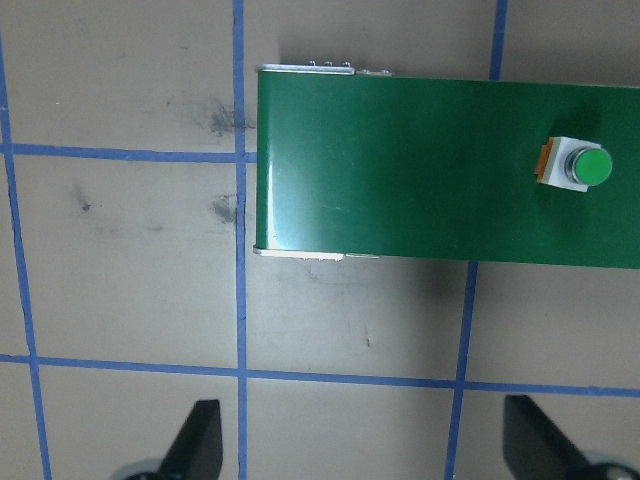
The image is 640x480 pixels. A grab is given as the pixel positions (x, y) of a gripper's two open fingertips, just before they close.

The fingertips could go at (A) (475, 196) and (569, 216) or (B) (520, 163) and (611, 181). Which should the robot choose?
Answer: B

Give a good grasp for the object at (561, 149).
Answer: [[549, 195], [575, 130]]

